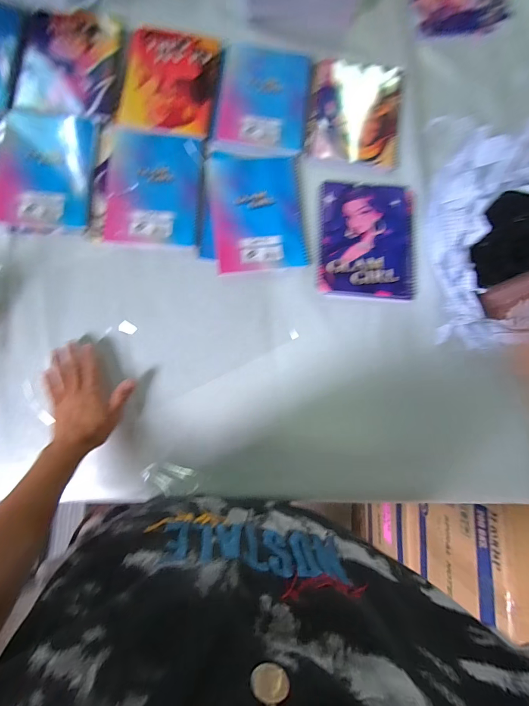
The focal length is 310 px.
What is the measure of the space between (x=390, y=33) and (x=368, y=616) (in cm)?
87.0

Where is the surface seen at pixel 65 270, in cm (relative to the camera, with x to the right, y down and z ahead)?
(-31.5, -13.1, 49.6)

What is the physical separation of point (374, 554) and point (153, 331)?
40.5 cm

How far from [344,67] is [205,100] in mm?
266

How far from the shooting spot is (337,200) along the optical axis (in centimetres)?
53.0

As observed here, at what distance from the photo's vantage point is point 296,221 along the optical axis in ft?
1.699

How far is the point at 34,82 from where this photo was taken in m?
0.517

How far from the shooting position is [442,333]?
1.645 feet

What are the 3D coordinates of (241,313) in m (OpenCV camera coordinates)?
(-0.036, -0.063, 0.501)

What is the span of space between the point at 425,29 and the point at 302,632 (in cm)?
91.0

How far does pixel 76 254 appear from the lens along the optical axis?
0.499 meters

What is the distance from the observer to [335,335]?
20.37 inches

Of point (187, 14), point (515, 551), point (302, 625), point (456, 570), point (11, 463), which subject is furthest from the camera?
point (456, 570)

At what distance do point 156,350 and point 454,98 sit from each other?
0.707 meters

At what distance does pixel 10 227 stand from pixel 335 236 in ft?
1.677

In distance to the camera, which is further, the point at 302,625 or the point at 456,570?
the point at 456,570

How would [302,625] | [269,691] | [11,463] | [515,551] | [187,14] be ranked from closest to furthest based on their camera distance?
1. [269,691]
2. [302,625]
3. [11,463]
4. [515,551]
5. [187,14]

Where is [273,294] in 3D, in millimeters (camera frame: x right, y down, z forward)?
(15, -94, 507)

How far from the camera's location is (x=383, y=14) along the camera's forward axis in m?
0.590

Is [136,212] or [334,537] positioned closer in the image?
[334,537]

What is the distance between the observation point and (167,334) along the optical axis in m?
0.490

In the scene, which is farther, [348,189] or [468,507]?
[468,507]

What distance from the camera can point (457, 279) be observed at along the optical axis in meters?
0.475
